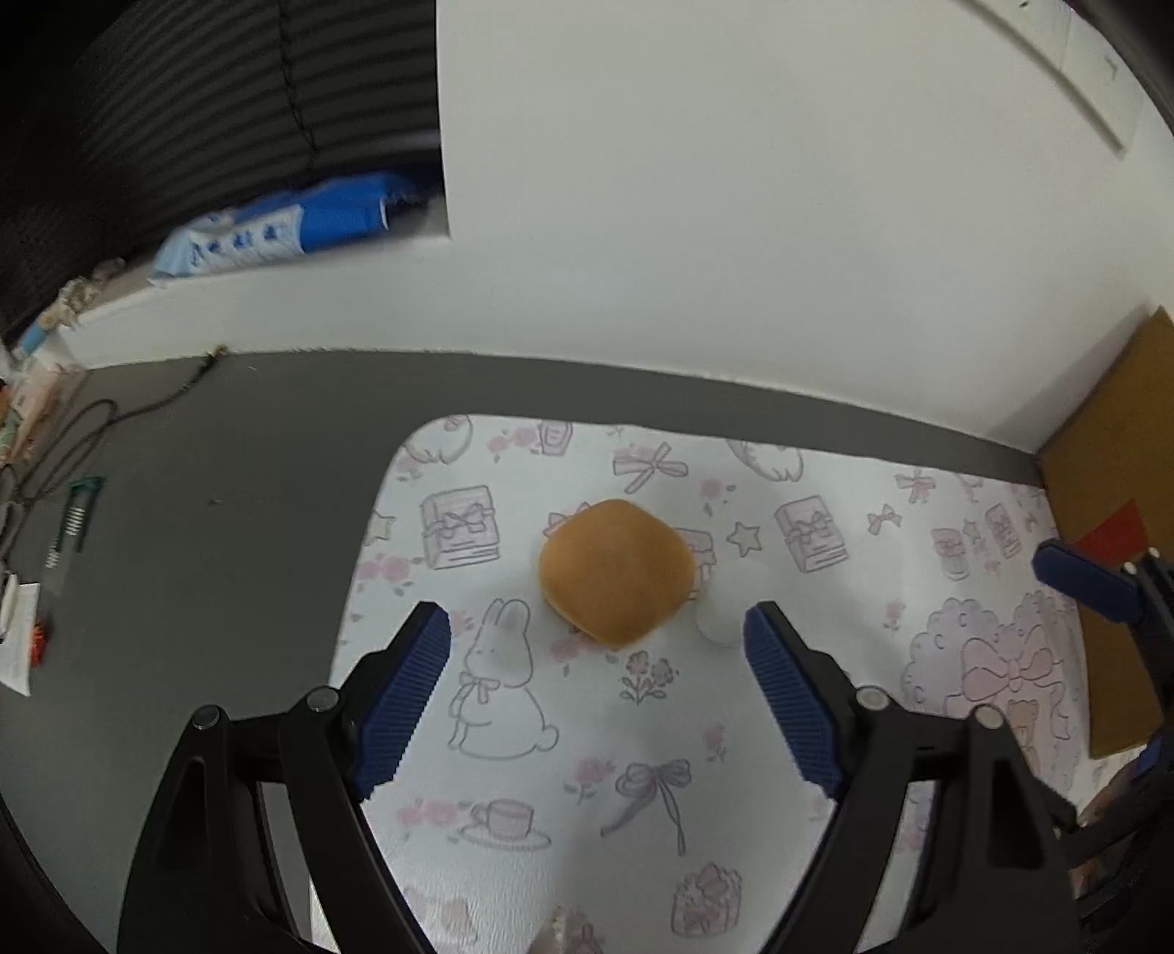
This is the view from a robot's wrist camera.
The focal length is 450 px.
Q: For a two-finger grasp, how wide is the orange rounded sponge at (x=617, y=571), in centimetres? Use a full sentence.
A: For the orange rounded sponge at (x=617, y=571), the width is 6.1cm.
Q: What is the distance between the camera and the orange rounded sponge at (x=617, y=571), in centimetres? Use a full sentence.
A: The distance from the camera to the orange rounded sponge at (x=617, y=571) is 18.7cm.
